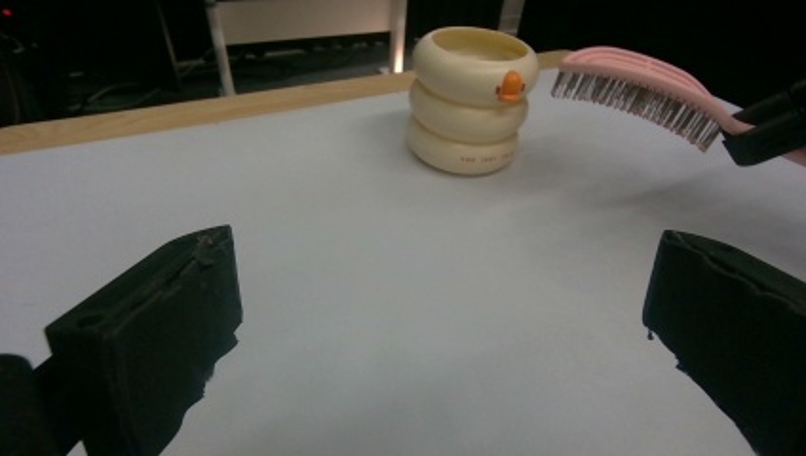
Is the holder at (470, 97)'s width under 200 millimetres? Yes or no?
yes
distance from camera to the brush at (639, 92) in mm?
The brush at (639, 92) lies at roughly 280 millimetres from the camera.
